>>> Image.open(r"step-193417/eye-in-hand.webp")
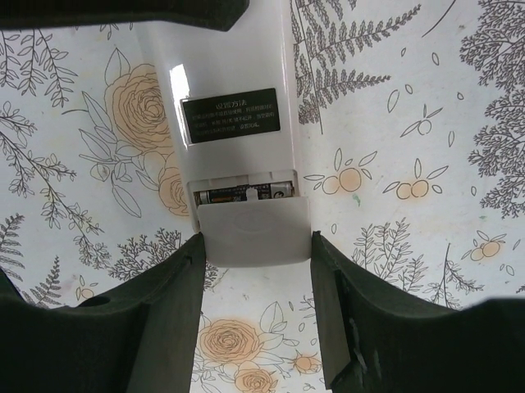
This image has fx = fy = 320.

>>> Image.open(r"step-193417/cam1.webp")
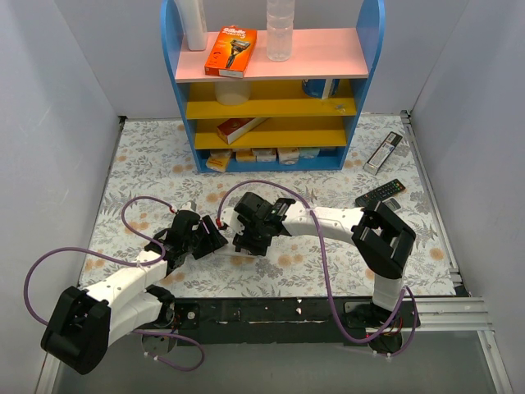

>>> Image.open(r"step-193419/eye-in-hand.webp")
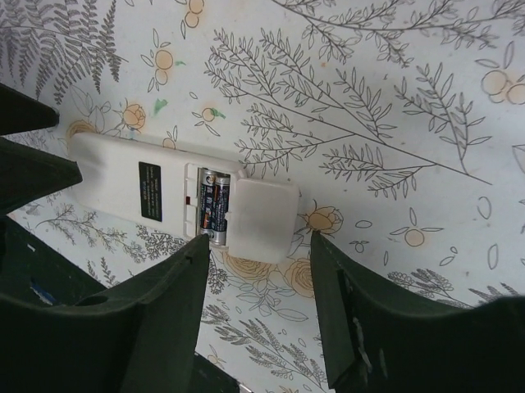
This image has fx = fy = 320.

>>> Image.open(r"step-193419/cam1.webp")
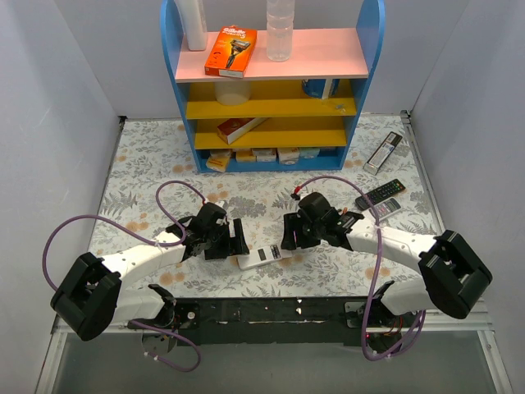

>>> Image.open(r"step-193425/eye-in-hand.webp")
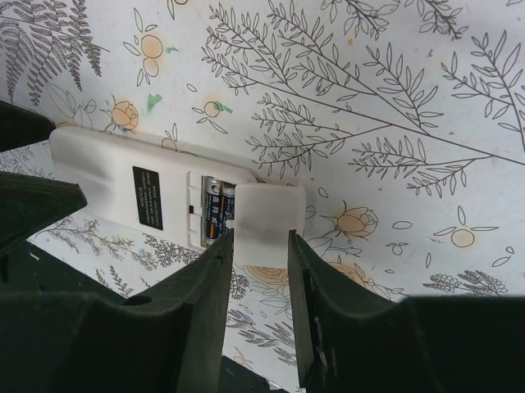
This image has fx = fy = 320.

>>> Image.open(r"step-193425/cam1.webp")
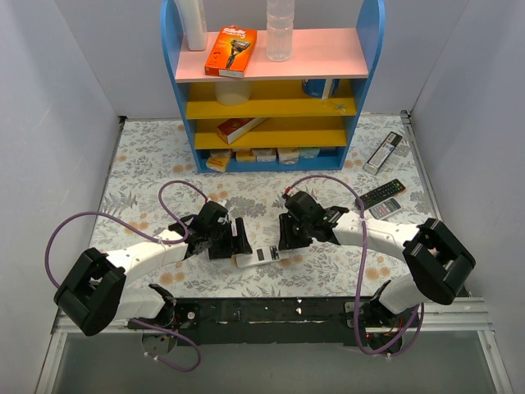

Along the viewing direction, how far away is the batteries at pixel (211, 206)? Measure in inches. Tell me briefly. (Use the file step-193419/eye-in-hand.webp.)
7.4 inches or so.
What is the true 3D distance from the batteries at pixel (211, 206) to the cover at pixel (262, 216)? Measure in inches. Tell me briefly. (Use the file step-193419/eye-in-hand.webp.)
Roughly 1.2 inches in a straight line.
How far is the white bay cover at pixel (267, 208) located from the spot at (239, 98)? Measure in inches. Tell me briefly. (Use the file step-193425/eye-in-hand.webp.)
It's about 2.1 inches.
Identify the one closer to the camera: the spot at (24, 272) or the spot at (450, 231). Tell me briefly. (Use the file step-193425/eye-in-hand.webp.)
It looks like the spot at (450, 231) is nearer.
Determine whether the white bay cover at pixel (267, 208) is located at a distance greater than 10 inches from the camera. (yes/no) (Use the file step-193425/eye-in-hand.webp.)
No.
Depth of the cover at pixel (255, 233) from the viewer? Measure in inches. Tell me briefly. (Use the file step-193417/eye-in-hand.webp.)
That's 5.6 inches.
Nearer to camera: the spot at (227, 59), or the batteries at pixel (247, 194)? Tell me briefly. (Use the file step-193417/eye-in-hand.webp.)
The spot at (227, 59), by the look of it.
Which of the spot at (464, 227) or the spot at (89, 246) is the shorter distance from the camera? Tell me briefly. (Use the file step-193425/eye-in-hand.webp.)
I'd say the spot at (464, 227).
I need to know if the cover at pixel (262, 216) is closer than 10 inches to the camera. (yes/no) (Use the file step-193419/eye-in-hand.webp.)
Yes.
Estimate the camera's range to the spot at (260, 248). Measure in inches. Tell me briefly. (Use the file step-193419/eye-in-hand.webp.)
About 7.3 inches from the camera.
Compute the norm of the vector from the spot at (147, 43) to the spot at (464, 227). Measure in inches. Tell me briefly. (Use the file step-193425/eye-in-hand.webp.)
Straight line: 6.8 inches.
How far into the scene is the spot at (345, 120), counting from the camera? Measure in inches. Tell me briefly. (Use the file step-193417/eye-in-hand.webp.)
Looks like 5.8 inches.
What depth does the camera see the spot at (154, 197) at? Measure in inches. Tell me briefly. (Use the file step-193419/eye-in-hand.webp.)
Approximately 7.9 inches.
